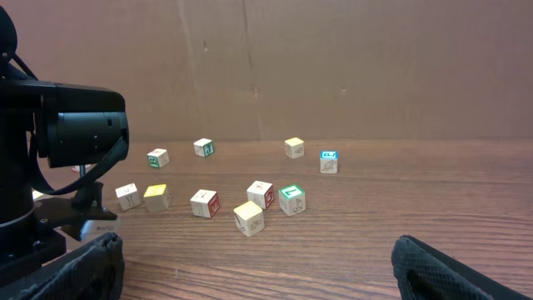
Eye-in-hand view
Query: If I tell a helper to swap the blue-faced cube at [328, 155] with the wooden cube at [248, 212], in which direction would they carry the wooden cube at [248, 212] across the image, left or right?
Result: Right.
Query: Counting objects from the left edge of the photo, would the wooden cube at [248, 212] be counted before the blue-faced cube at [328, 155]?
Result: Yes.
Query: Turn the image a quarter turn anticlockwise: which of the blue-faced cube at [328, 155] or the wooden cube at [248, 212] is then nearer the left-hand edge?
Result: The blue-faced cube.
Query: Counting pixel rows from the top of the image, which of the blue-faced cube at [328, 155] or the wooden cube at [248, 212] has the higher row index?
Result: The wooden cube.
